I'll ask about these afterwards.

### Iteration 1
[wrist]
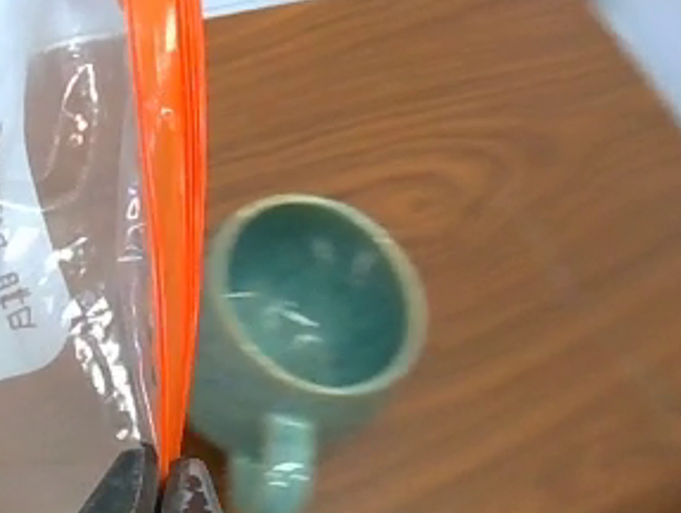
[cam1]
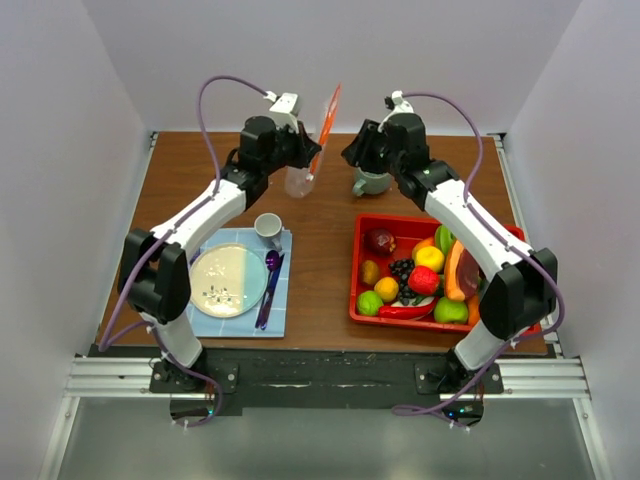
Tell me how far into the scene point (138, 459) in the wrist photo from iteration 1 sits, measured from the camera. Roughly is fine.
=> It's roughly 132 mm from the lens.

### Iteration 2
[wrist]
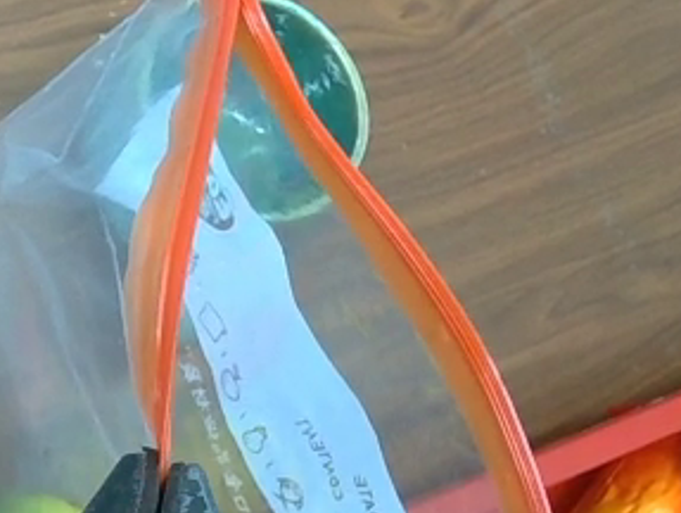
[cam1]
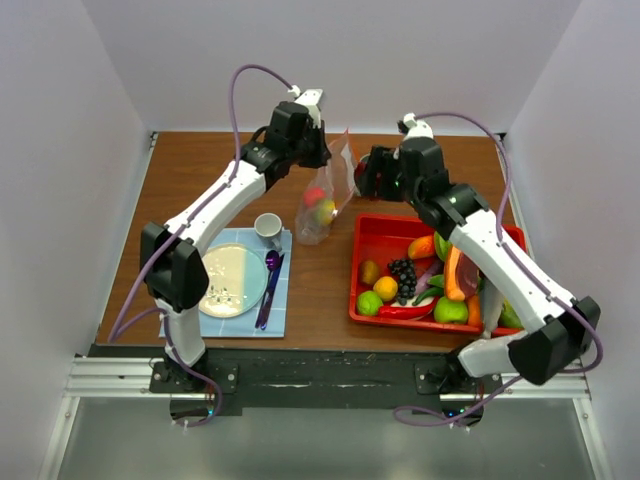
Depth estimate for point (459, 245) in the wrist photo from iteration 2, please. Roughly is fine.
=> Depth: 478 mm.
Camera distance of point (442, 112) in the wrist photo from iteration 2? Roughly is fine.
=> 494 mm, roughly.
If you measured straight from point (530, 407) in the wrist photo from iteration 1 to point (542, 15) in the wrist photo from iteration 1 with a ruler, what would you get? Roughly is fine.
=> Around 315 mm.
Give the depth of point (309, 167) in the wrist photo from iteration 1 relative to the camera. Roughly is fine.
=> Roughly 524 mm from the viewpoint.
